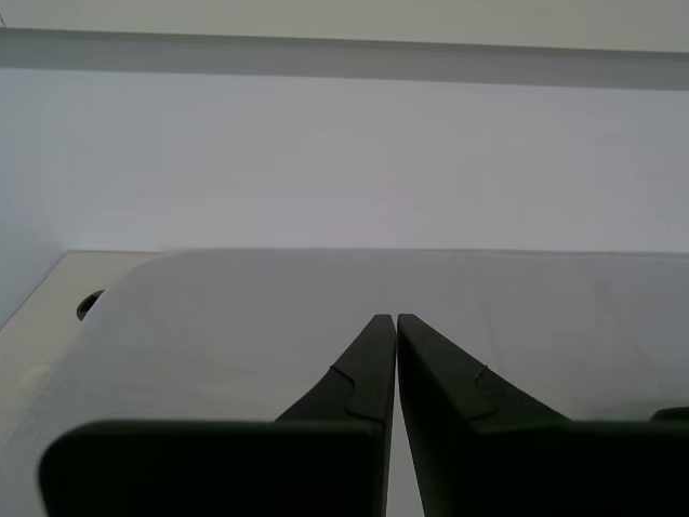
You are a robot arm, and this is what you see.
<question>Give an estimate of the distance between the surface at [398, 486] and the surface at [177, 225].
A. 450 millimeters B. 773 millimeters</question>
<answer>A</answer>
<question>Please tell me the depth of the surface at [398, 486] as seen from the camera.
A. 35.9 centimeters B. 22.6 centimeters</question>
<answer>A</answer>
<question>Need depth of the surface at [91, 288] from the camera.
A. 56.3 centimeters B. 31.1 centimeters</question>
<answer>A</answer>
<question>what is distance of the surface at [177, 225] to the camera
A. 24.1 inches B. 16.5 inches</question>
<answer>A</answer>
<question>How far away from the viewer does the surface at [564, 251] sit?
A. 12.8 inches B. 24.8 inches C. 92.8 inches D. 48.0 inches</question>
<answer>B</answer>
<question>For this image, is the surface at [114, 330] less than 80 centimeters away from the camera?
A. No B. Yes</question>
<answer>B</answer>
